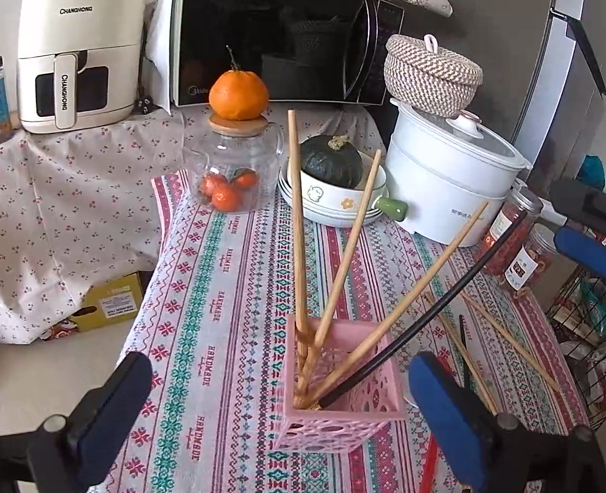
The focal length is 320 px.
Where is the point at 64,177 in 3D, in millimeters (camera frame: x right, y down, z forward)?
(-402, -127, 428)

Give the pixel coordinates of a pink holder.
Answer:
(341, 408)

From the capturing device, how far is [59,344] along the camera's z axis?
0.52 metres

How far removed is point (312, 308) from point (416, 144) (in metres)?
0.27

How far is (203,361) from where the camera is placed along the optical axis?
0.27 metres

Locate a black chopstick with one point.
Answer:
[440,303]

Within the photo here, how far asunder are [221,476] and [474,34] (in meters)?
0.89

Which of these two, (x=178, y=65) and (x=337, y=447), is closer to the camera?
(x=337, y=447)

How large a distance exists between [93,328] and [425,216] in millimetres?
675

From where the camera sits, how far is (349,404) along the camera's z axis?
0.25 m

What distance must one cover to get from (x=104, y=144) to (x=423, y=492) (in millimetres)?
630

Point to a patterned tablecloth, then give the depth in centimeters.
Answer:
[210,303], 32.0 centimeters

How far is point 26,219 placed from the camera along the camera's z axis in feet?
1.33

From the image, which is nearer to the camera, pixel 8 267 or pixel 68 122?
pixel 68 122

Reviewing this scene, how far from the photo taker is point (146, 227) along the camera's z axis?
58.2cm

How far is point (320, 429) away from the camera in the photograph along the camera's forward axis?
18.6 centimetres

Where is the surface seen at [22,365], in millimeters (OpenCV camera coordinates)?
(-589, 243, 446)

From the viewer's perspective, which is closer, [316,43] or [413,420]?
[413,420]

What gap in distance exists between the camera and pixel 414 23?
66.1cm

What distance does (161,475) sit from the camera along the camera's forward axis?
182mm
